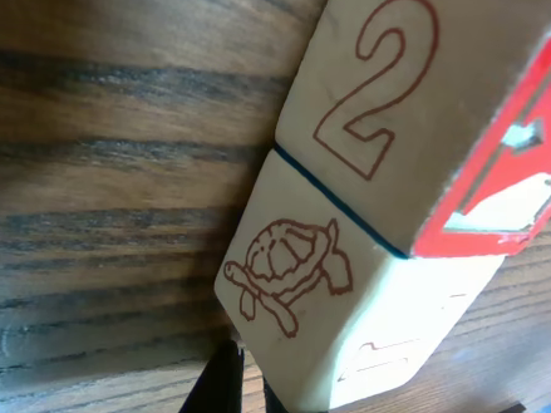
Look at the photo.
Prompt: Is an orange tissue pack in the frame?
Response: no

